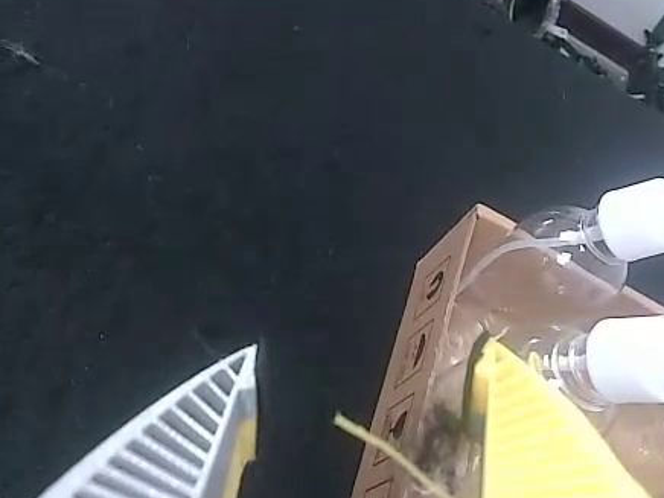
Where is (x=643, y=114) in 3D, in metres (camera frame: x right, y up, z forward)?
(0.189, 0.081, 0.419)

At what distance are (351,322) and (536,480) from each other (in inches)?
7.43

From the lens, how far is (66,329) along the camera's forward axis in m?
0.238

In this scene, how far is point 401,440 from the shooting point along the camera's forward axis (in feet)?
0.710

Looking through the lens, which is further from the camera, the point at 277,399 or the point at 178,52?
the point at 178,52

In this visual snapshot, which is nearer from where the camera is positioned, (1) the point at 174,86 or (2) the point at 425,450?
(2) the point at 425,450

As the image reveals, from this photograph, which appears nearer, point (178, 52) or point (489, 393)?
point (489, 393)

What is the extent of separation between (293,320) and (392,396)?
0.048 meters

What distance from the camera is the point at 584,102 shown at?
399 mm

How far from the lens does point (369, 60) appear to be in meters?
0.346

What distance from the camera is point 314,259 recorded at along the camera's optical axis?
0.287 meters

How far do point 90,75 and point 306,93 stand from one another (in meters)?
0.095

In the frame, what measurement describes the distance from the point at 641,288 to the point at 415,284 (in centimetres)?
14.0

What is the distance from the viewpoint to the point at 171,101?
0.291 m

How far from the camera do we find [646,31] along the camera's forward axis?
1.756 m

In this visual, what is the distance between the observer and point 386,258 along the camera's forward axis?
301mm

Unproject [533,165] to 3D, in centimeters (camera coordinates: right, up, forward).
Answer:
(10.6, 4.4, 36.2)
